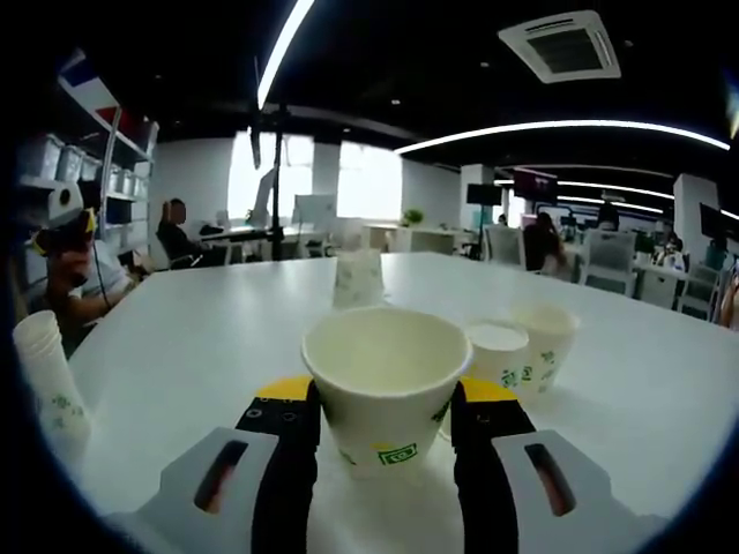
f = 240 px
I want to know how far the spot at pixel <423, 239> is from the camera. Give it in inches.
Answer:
161.1 in
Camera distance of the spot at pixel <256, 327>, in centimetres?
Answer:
32.1 cm
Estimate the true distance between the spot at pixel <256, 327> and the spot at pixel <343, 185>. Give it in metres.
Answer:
5.286 m
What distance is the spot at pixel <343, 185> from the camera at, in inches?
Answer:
204.2 in
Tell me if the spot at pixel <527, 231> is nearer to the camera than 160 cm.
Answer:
no
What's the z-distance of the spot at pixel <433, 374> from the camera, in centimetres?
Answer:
11.5 cm
